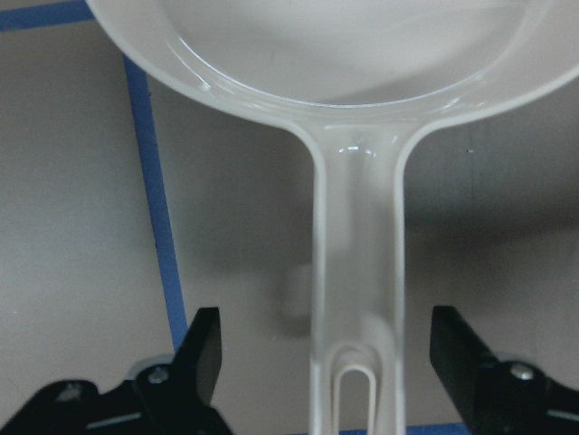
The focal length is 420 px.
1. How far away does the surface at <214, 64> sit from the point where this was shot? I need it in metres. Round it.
Roughly 0.19 m from the viewpoint.
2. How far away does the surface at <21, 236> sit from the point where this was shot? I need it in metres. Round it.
Roughly 0.22 m from the viewpoint.
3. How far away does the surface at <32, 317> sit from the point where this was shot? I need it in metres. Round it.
Roughly 0.23 m from the viewpoint.
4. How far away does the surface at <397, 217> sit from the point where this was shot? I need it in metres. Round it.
Roughly 0.15 m from the viewpoint.
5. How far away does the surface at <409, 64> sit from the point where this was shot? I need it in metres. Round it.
Roughly 0.20 m from the viewpoint.
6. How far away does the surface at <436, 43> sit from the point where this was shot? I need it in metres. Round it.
Roughly 0.20 m from the viewpoint.
